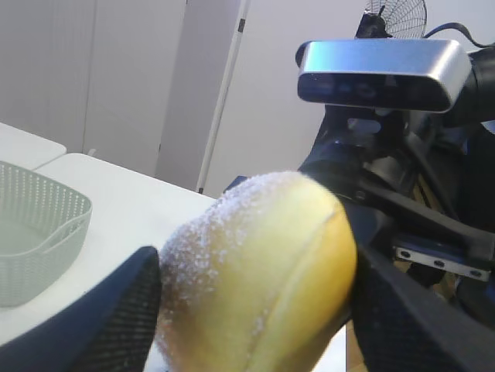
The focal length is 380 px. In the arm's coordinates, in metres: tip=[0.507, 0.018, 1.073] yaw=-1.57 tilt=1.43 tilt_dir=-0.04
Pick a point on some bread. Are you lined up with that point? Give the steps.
Bread: at (264, 272)
Where the gripper would land if lowered vertically: (255, 273)
Error right in the image ~ -0.004 m
Error up in the image ~ -0.020 m
Image right, in the arm's axes = (cos(yaw), sin(yaw)) = (cos(-1.57), sin(-1.57)) = (0.001, -1.000)
Image up, in the arm's axes = (-sin(yaw), cos(yaw)) = (1.000, 0.001)
Move = error right * image right + error up * image up = -0.004 * (0.001, -1.000) + (-0.020) * (1.000, 0.001) = (-0.020, 0.004) m
New position = tip + move = (0.507, 0.018) + (-0.020, 0.004) = (0.487, 0.022) m
Length of the move = sqrt((-0.020)**2 + 0.004**2) = 0.02040 m
Lined up (within 0.02 m)? 0.02040 >= 0.02, so no
